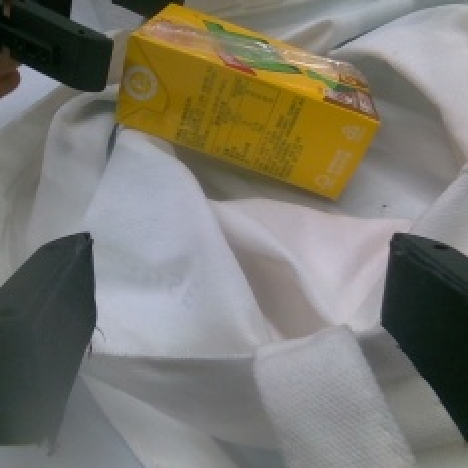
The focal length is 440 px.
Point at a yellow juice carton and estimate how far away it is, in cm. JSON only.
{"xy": [258, 103], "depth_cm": 18.3}
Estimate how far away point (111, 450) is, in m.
0.154
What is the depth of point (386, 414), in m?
0.087
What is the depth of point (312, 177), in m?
0.203
